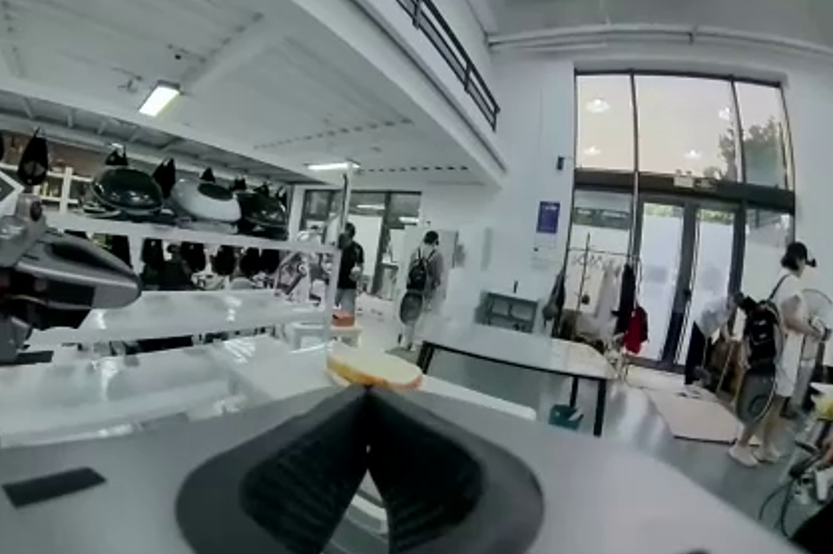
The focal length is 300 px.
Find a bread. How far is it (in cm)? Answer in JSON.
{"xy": [373, 371], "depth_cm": 43.5}
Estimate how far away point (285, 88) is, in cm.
268.6
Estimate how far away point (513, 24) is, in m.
4.129
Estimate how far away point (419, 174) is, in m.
5.130
